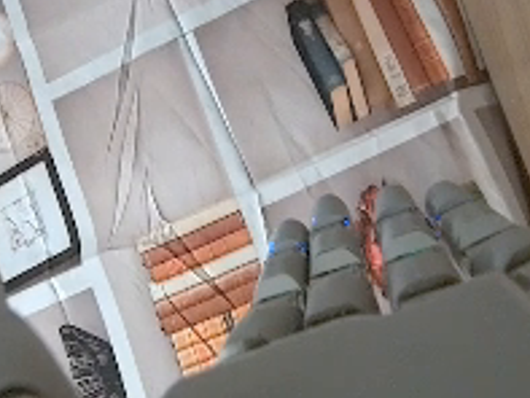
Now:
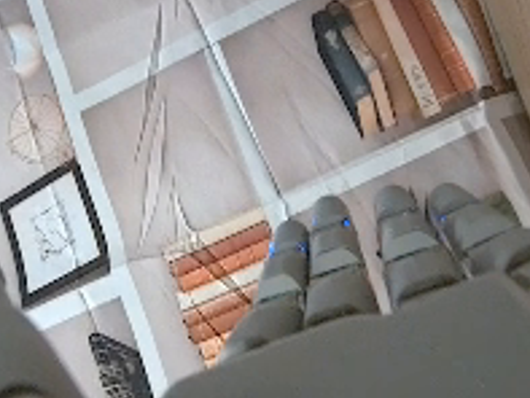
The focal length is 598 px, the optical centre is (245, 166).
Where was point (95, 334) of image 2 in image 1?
[66, 326]
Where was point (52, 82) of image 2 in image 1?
[24, 70]
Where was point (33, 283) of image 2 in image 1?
[4, 274]
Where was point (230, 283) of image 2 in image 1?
[202, 274]
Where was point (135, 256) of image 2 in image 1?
[107, 247]
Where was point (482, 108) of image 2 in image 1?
[456, 99]
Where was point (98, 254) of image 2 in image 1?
[69, 245]
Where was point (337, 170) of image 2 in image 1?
[311, 161]
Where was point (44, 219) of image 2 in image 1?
[15, 209]
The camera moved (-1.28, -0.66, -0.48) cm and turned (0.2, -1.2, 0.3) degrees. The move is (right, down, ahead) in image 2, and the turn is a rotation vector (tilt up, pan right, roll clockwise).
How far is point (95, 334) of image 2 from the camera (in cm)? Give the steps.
In image 1: (66, 326)
Lens distortion: small, but non-square pixels can throw off triangulation
Depth ~ 56.2 cm
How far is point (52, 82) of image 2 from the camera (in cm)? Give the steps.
In image 1: (24, 70)
Lens distortion: small, but non-square pixels can throw off triangulation
Depth ~ 61.4 cm
